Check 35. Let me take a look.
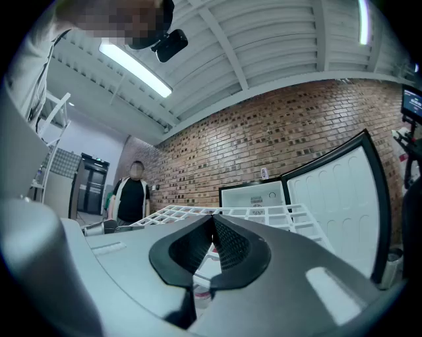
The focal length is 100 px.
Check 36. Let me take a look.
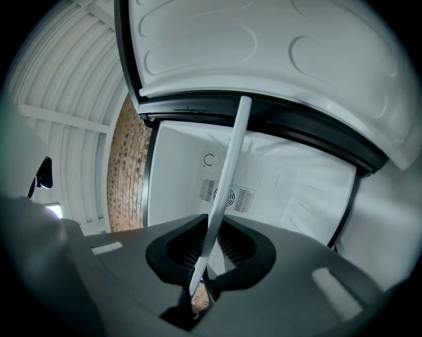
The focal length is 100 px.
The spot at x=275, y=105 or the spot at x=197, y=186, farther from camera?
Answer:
the spot at x=197, y=186
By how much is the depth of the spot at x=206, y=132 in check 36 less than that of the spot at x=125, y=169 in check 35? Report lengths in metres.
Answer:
3.10 m
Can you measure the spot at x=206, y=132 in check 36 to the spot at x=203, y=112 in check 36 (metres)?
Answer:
0.06 m
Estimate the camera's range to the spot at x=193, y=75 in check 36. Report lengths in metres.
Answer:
0.08 m
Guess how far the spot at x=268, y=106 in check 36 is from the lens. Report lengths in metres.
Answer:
0.08 m
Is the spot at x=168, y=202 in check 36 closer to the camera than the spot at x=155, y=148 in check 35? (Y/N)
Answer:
Y
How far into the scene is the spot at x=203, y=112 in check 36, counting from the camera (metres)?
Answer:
0.12 m
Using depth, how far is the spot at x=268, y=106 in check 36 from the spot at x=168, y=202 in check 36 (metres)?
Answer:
0.31 m
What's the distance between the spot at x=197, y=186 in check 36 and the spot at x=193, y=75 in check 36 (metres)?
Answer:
0.36 m
